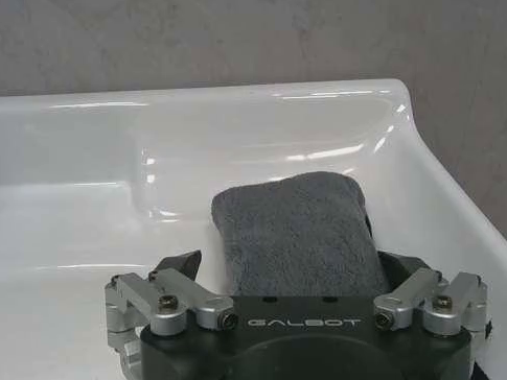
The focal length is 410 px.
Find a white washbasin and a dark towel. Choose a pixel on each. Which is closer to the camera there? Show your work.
White washbasin: pixel (73, 190), depth: about 31.9 cm
Dark towel: pixel (297, 237), depth: about 21.1 cm
Comparison: 21.1 < 31.9
Closer to the camera: dark towel
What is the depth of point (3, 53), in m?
0.301
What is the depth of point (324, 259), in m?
0.196
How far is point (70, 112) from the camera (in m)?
0.305
